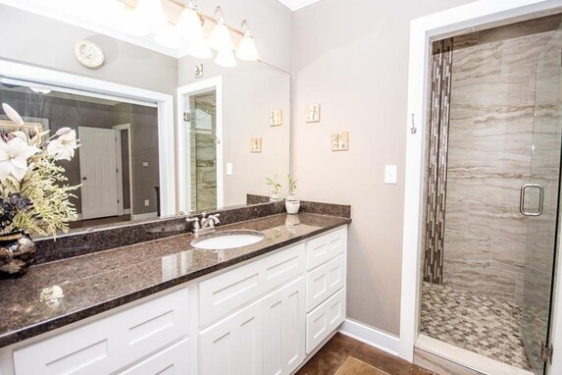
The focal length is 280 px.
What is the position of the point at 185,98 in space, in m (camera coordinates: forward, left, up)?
(1.61, 0.54, 0.51)

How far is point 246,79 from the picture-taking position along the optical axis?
2004mm

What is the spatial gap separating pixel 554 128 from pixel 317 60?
1533mm

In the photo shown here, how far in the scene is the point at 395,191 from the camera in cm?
179

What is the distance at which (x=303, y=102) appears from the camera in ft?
7.22

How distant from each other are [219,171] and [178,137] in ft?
1.24

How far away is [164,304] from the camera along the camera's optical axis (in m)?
0.97

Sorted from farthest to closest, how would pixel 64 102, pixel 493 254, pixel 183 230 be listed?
1. pixel 493 254
2. pixel 183 230
3. pixel 64 102

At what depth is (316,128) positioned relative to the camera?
214 cm

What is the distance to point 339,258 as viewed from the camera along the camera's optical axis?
6.45ft

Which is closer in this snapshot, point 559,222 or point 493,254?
point 559,222

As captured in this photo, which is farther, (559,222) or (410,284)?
(410,284)

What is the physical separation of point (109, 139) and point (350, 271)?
1718 mm

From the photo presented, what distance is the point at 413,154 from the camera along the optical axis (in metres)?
1.68

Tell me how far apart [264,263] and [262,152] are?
3.34 feet

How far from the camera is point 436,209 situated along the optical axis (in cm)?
281

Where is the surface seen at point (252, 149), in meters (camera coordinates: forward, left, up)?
(2.10, 0.21, 0.29)

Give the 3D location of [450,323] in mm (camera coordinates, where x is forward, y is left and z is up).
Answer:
(2127, -1326, -1059)

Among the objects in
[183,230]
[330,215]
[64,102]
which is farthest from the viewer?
[330,215]

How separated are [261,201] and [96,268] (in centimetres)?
121

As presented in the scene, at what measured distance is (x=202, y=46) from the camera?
164 cm

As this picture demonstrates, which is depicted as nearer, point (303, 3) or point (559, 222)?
point (559, 222)

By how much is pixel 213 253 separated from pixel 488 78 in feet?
9.44
